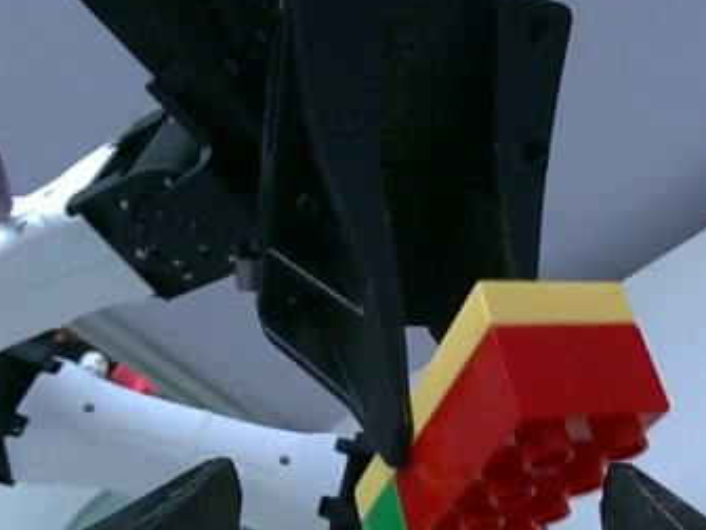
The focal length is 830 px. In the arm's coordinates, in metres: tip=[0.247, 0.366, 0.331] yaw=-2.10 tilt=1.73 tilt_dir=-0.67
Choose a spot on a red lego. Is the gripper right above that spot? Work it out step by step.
Red lego: pixel (549, 404)
Where the gripper would land: below the image
Gap right in the image ≈ 0.027 m
Gap up in the image ≈ 0.003 m
Image right, in the arm's axes = (cos(yaw), sin(yaw)) = (cos(-2.10), sin(-2.10)) = (-0.505, -0.863)
Image up, in the arm's axes = (-sin(yaw), cos(yaw)) = (0.863, -0.505)
Move = gap right × image right + gap up × image up = 0.027 × (-0.505, -0.863) + 0.003 × (0.863, -0.505) = (-0.011, -0.025) m
Target = tip + move = (0.247, 0.366) + (-0.011, -0.025) = (0.236, 0.341) m
Distance to move = √((-0.011)² + (-0.025)²) = 0.027 m
Lined up (within 0.02 m)? 0.027 ≥ 0.02, so no
